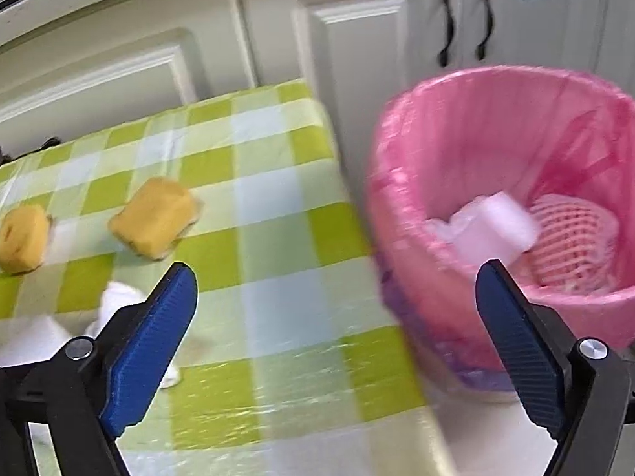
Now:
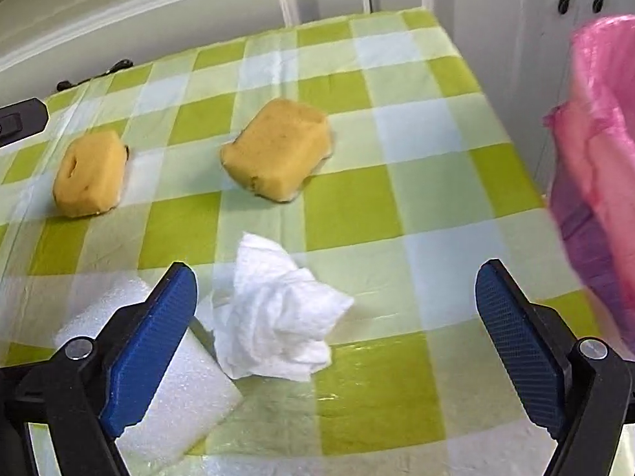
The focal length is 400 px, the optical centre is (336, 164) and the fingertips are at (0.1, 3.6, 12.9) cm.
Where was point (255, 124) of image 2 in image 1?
[134, 199]
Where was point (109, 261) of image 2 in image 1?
[36, 308]
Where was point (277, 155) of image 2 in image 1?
[147, 223]
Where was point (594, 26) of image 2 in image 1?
[417, 88]
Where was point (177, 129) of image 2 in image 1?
[88, 201]
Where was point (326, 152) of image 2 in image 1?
[191, 218]
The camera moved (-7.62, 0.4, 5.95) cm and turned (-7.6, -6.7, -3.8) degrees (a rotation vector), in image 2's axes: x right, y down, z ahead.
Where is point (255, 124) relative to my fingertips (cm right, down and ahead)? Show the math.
In image 1: (134, 199)
Lens distortion: too large to triangulate
Depth by eye ~ 25.9 cm
Right of the camera = (x - centre x) * depth / focal length = (255 - 336) * 25.9 / 400 = -5.2 cm
Down from the camera = (y - centre y) * depth / focal length = (124 - 164) * 25.9 / 400 = -2.6 cm
Offset = (right, down, depth) - fingertips = (-5.2, -2.6, 25.9) - (0.1, 3.6, 12.9) = (-5.3, -6.2, 13.0) cm
Between the fingers? no
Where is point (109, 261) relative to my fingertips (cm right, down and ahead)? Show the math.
In image 1: (36, 308)
Lens distortion: too large to triangulate
Depth by eye ~ 23.5 cm
Right of the camera ~ -15.4 cm
Down from the camera ~ 6.7 cm
Offset = (right, down, depth) - fingertips = (-15.4, 6.7, 23.5) - (0.1, 3.6, 12.9) = (-15.5, 3.1, 10.6) cm
Between the fingers? no
